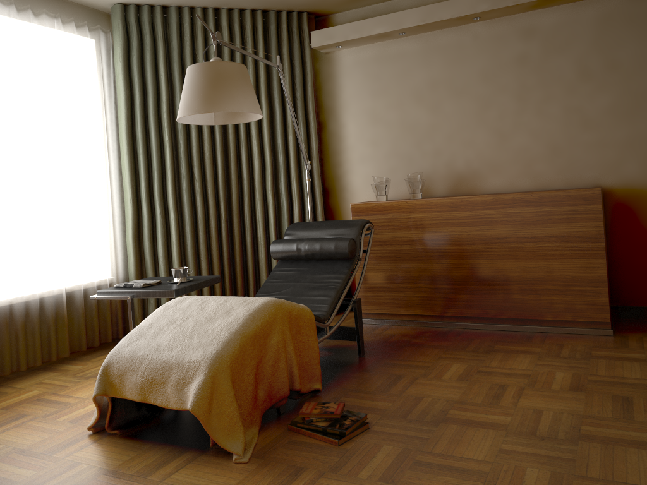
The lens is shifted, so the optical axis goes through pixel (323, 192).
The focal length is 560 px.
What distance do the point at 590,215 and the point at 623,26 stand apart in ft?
4.30

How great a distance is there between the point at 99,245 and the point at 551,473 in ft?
10.5

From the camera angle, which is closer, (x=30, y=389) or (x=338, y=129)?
(x=30, y=389)

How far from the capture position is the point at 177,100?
4195 mm

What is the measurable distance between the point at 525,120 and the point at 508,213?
0.78 metres

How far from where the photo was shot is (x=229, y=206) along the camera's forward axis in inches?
173

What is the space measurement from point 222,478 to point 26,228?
2.26 metres

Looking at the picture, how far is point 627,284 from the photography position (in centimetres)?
371

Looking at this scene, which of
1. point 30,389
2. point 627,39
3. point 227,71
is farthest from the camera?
point 627,39

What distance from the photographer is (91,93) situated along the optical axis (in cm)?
396

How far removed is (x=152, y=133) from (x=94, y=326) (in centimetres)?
142

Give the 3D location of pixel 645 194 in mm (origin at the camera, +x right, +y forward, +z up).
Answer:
(2104, 3648, -12)

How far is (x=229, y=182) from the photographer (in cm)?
438

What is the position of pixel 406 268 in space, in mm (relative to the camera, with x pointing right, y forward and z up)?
(589, 3959, -538)

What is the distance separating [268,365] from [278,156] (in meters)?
2.27

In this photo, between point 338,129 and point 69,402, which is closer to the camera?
point 69,402

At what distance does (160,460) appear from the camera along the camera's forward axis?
2.14m

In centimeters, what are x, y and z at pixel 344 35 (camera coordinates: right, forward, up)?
(16, 436, 123)

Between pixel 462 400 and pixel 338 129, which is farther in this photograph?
pixel 338 129

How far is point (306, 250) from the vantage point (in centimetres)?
345

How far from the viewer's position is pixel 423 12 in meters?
4.06

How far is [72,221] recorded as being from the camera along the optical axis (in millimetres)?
3755

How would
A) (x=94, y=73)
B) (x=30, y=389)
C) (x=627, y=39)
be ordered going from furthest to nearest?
1. (x=94, y=73)
2. (x=627, y=39)
3. (x=30, y=389)
